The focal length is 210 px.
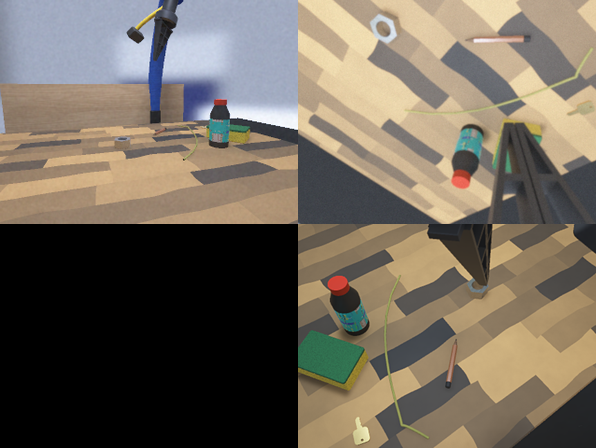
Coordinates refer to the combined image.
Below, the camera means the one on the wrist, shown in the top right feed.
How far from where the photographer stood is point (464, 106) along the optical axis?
1.302 feet

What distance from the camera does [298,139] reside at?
7.415ft

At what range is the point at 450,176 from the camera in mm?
535

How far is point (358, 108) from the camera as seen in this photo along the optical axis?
47.3 centimetres

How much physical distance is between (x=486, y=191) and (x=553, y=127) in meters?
0.252

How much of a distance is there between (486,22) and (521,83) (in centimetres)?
11.4

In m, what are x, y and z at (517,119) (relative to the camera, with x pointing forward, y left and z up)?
(0.383, -0.130, -0.013)

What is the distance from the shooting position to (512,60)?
0.321 metres

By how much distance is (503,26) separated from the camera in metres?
0.295

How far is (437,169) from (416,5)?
37.1 centimetres

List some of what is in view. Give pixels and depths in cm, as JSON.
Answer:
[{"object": "nut", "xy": [381, 30], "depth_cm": 34.0}, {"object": "pencil", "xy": [500, 39], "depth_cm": 29.9}, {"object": "key", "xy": [583, 108], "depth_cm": 33.4}, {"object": "bottle", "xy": [467, 155], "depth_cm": 35.3}]

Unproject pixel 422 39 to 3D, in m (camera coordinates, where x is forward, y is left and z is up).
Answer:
(0.340, 0.039, 0.118)

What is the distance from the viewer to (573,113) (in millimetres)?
344

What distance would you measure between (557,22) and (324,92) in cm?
46.4

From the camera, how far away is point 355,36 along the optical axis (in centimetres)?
36.9
